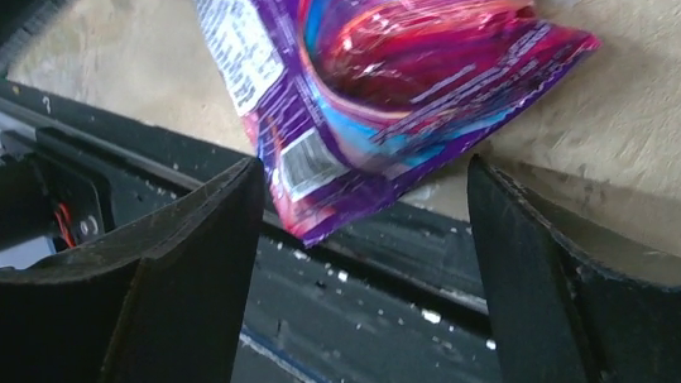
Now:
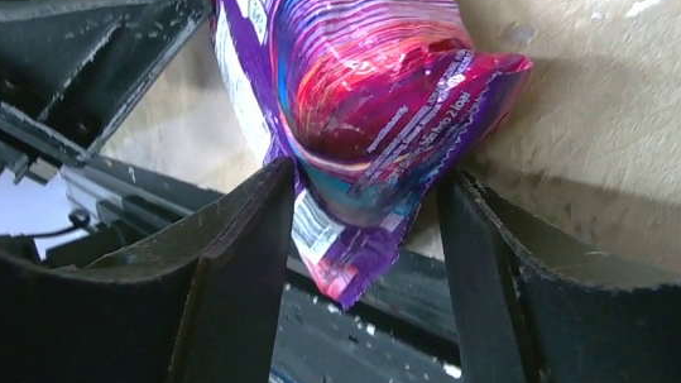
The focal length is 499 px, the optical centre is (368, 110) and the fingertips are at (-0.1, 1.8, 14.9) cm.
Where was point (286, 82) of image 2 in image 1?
[322, 19]
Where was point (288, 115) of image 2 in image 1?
[315, 53]
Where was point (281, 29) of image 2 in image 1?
out of view
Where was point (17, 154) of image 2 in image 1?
out of view
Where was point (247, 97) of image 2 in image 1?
[245, 26]
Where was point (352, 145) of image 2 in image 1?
[394, 93]
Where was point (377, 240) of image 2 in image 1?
[370, 186]
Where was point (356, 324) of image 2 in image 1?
[327, 270]
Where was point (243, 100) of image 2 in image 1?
[234, 29]
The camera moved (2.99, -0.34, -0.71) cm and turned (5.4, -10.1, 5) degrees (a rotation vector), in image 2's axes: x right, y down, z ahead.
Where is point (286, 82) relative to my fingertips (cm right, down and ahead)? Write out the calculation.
In image 1: (322, 19)
Lens distortion: small
With the camera's turn undone = (322, 19) rotated by (-5.4, 10.1, -5) degrees = (405, 68)
Shift in x = 405 - 286 = 119 px
Pixels from centre = 405 - 368 = 37 px
Depth = (focal length * move right - pixels from centre * move ahead) / shift = (499 * 2.99 - 37 * (-0.71)) / 119 = (1492.01 - (-26.27)) / 119 = 1518.28 / 119 = 12.8 cm
Right of the camera = (x - centre x) * depth / focal length = (286 - 368) * 12.8 / 499 = -2.1 cm
Down from the camera = (y - centre y) * depth / focal length = (82 - 110) * 12.8 / 499 = -0.7 cm
From the fingertips = (right, down, depth) - fingertips = (-2.1, -0.7, 12.8) - (-0.1, 1.8, 14.9) = (-2.0, -2.5, -2.1) cm
Between the fingers? no
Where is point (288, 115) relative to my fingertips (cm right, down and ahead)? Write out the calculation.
In image 1: (315, 53)
Lens distortion: small
With the camera's turn undone = (315, 53) rotated by (-5.4, 10.1, -5) degrees = (401, 101)
Shift in x = 401 - 288 = 113 px
Pixels from centre = 401 - 368 = 33 px
Depth = (focal length * move right - pixels from centre * move ahead) / shift = (499 * 2.99 - 33 * (-0.71)) / 113 = (1492.01 - (-23.43)) / 113 = 1515.44 / 113 = 13.4 cm
Right of the camera = (x - centre x) * depth / focal length = (288 - 368) * 13.4 / 499 = -2.1 cm
Down from the camera = (y - centre y) * depth / focal length = (115 - 110) * 13.4 / 499 = 0.1 cm
From the fingertips = (right, down, depth) - fingertips = (-2.1, 0.1, 13.4) - (-0.1, 1.8, 14.9) = (-2.0, -1.7, -1.5) cm
Between the fingers? no
